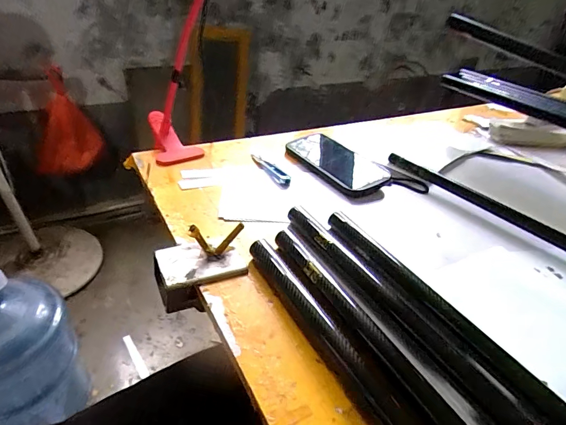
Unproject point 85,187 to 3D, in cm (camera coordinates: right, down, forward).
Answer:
(-82.0, -10.3, 150.0)

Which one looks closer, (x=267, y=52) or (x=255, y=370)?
(x=255, y=370)

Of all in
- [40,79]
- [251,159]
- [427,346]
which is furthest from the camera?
[40,79]

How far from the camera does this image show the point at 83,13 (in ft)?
4.060

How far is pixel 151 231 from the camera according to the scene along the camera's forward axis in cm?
152.1

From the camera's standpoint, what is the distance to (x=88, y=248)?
1.290 metres

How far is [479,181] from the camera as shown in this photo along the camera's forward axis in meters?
0.590

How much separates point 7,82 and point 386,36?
5.168 feet

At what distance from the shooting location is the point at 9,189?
42.47 inches

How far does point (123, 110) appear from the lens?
4.634 feet

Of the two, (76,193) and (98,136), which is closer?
(98,136)

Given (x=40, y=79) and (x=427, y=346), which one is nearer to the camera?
(x=427, y=346)

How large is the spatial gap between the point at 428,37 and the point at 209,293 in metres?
1.833

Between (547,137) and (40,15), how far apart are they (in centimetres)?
143.2

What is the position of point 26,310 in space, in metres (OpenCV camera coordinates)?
(-0.524, 0.200, 0.730)

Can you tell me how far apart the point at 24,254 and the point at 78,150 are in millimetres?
406

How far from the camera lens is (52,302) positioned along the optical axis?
77.6 centimetres

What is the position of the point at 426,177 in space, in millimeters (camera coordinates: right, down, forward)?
(206, -51, 556)

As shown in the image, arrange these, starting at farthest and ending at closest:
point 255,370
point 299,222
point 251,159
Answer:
point 251,159 > point 299,222 > point 255,370

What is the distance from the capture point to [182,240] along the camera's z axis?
1.297 feet

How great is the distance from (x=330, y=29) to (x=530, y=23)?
56.45 inches

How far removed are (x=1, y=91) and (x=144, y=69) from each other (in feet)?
1.578

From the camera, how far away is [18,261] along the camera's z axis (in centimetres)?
121.4
